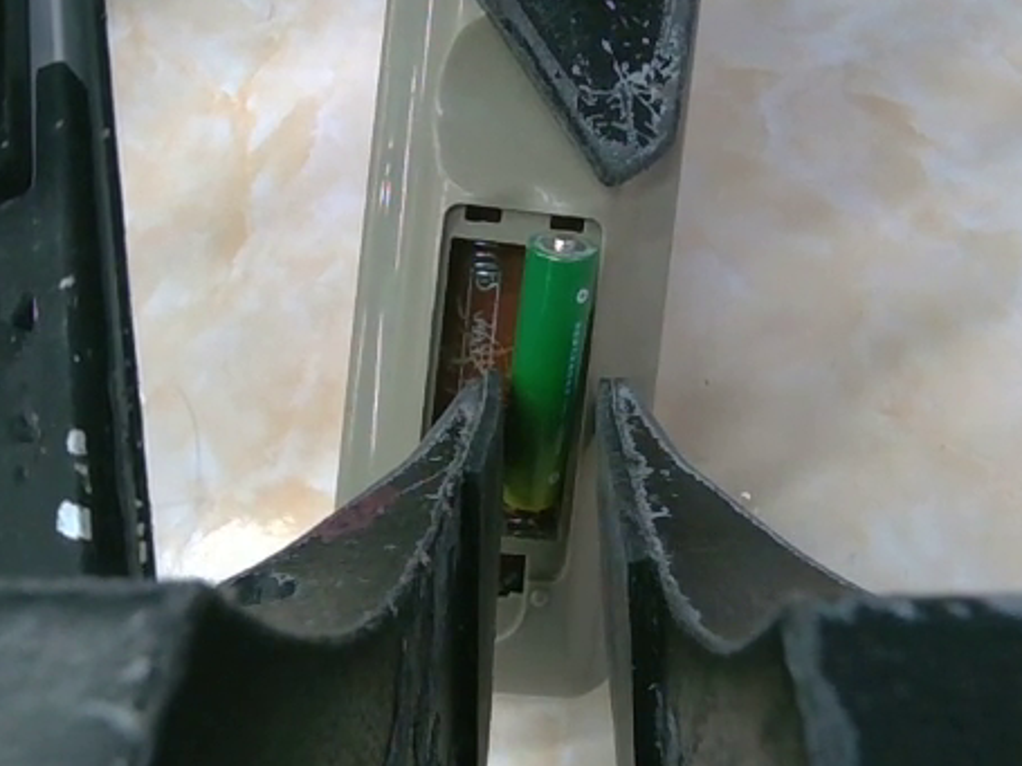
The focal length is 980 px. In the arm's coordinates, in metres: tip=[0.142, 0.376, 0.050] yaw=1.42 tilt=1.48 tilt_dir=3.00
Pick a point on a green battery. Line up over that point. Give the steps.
Green battery: pixel (562, 257)
Where the gripper would land: (554, 403)
Gap right in the picture ~ 0.005 m
Gap up in the picture ~ 0.014 m
Picture right, in the arm's axes = (cos(yaw), sin(yaw)) = (cos(1.42), sin(1.42)) = (0.150, 0.989)
Picture up, in the arm's axes = (-sin(yaw), cos(yaw)) = (-0.989, 0.150)
Move = gap right * picture right + gap up * picture up = 0.005 * (0.150, 0.989) + 0.014 * (-0.989, 0.150) = (-0.013, 0.007) m
Goal = tip + move = (0.142, 0.376) + (-0.013, 0.007) = (0.129, 0.383) m
Distance to move = sqrt((-0.013)**2 + 0.007**2) = 0.015 m
Already lined up (within 0.02 m)? 0.015 < 0.02, so yes
